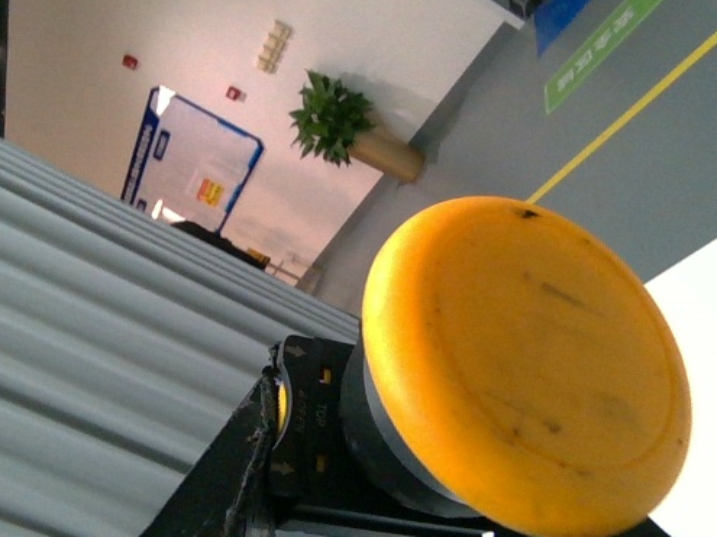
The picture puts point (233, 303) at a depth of 1.89 meters.
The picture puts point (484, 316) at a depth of 0.06 meters.
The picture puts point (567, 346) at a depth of 0.06 meters.
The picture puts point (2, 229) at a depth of 1.67 meters.
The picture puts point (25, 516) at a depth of 1.34 meters.
